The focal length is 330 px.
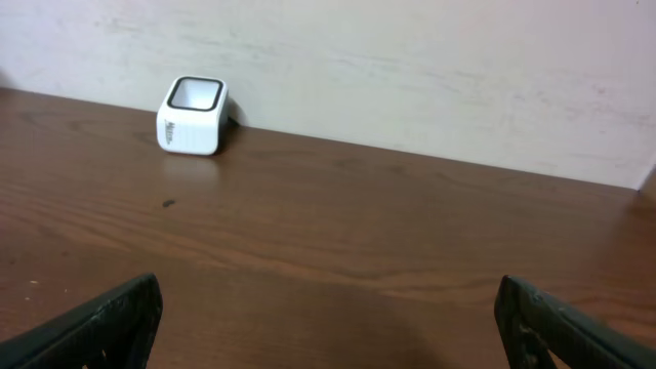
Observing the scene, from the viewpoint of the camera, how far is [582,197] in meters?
0.54

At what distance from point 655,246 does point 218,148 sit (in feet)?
2.07

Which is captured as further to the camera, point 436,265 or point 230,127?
point 230,127

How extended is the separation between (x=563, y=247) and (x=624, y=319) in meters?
0.10

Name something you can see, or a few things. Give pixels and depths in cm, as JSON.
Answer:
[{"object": "wall", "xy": [411, 62], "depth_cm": 51.9}]

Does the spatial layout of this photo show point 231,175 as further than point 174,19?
No

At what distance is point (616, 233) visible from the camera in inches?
18.09

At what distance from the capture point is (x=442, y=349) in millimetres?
273

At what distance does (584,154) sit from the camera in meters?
0.57

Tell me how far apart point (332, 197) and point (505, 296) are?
1.166ft

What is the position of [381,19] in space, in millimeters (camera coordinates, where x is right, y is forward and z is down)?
(85, 495, -244)

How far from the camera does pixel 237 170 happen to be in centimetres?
47.0

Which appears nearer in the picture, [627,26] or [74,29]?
[627,26]

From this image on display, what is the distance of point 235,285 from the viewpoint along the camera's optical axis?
0.989 feet

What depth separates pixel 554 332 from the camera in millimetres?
74

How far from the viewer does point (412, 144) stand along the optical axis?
58.7cm

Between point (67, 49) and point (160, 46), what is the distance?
0.18 metres

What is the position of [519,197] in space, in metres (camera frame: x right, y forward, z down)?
(0.301, 0.512, 0.022)
